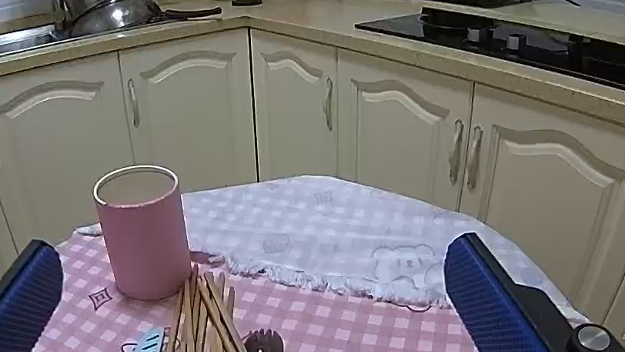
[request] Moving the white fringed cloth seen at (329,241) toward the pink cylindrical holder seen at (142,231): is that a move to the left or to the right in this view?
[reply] left
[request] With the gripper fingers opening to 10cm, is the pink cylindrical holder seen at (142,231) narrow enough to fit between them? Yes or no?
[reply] Yes.
